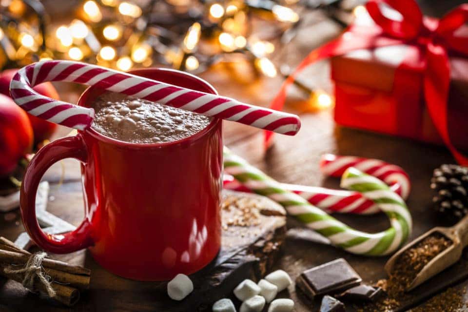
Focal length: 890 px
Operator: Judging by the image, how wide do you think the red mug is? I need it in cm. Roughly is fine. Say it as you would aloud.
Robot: Ten centimetres
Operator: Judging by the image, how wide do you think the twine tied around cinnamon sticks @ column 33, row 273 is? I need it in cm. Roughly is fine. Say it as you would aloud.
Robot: Two centimetres
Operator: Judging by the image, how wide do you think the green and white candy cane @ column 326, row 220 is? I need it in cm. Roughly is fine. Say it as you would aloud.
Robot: Four centimetres
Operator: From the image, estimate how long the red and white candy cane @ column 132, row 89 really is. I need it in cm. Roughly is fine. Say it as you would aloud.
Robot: Fourteen centimetres
